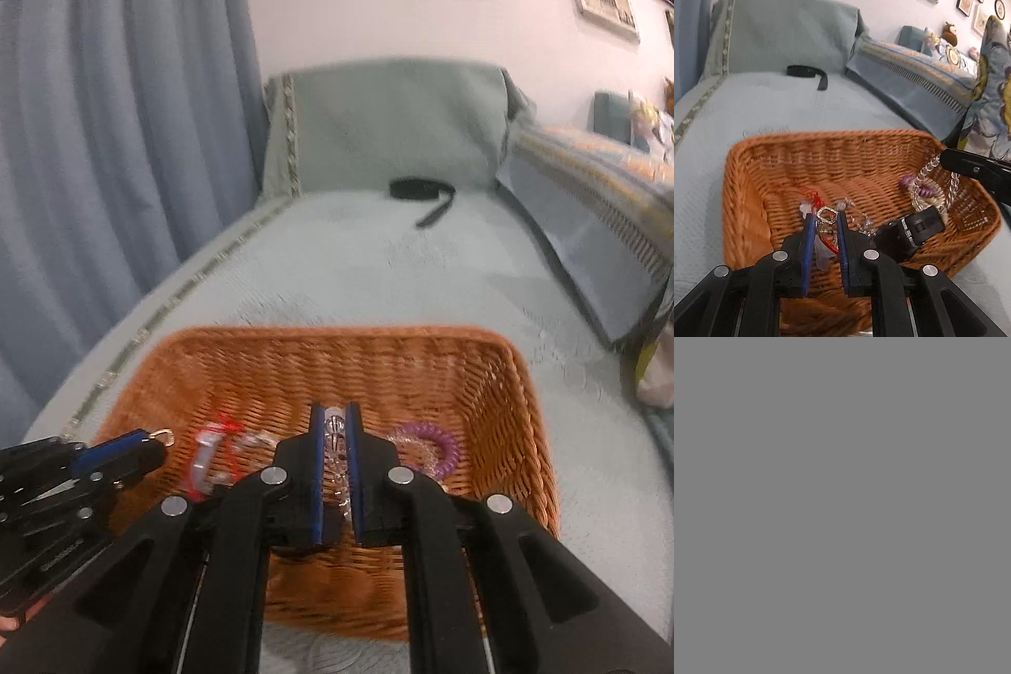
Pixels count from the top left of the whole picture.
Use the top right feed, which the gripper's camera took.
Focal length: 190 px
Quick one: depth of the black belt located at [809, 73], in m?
About 0.780 m from the camera.
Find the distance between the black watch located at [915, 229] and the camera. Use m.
Close to 0.128 m.
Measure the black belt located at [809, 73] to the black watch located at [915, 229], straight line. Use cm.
Roughly 83.0 cm.
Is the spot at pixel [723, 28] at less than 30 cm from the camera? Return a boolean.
False
